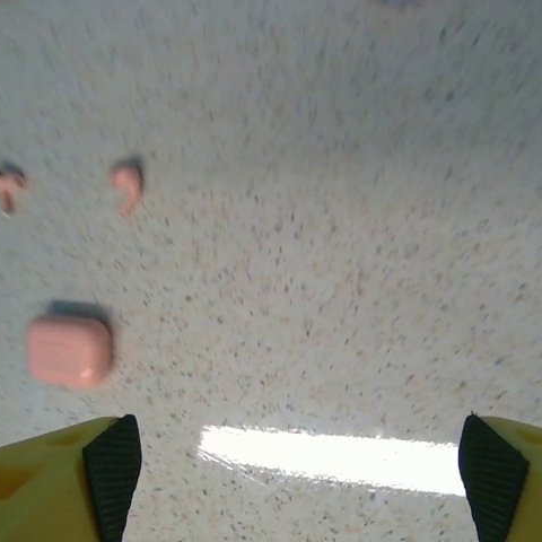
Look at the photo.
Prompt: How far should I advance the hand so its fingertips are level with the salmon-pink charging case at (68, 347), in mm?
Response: roughly 155 millimeters

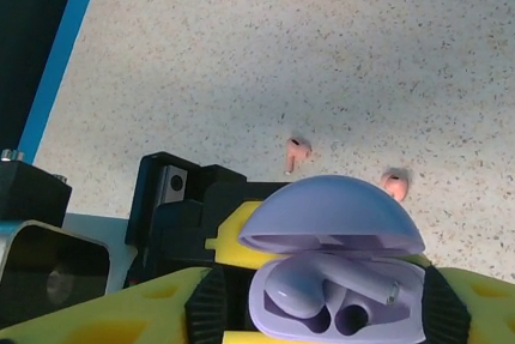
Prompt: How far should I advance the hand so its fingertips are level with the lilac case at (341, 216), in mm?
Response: roughly 20 millimeters

